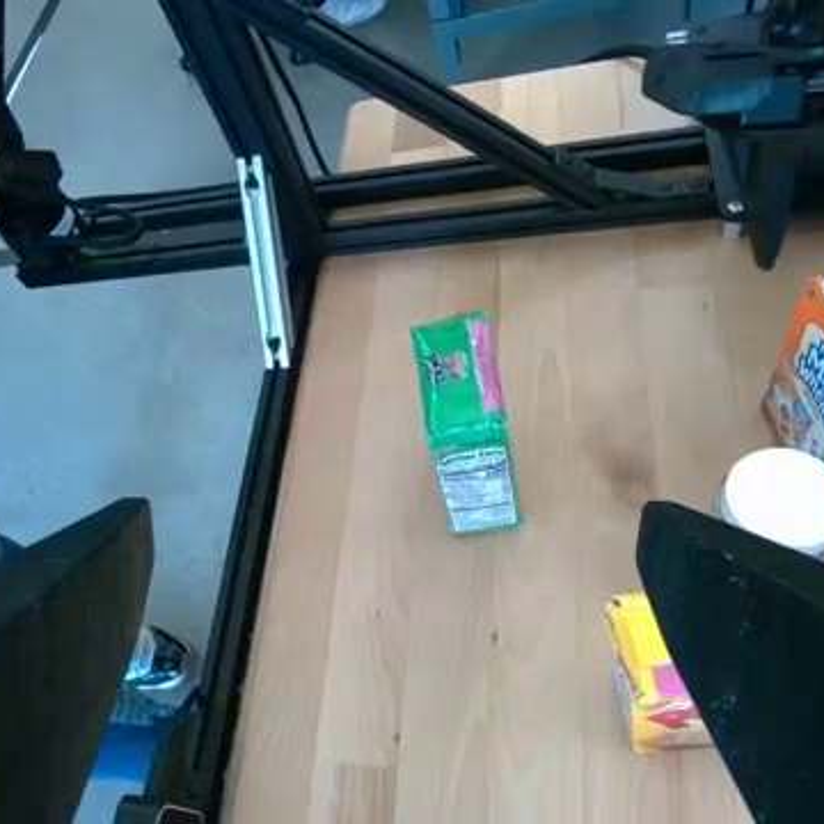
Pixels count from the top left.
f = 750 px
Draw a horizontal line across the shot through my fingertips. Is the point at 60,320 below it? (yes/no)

No.

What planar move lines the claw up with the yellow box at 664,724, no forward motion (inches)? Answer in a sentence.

For a straight-on approach to the yellow box at 664,724, shift the end effector 5.1 inches right and 7.0 inches down.

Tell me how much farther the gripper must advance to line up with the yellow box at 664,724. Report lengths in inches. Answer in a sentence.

For the fingertips to be even with the yellow box at 664,724, the arm must advance 5.8 inches.

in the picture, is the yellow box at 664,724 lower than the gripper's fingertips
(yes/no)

Yes.

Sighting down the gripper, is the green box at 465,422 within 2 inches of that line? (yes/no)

no

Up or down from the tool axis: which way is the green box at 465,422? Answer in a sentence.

To aim directly at the green box at 465,422, the end effector must shift, in its own frame, down.

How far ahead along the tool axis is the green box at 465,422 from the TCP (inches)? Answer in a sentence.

For the fingertips to be even with the green box at 465,422, the arm must advance 9.0 inches.

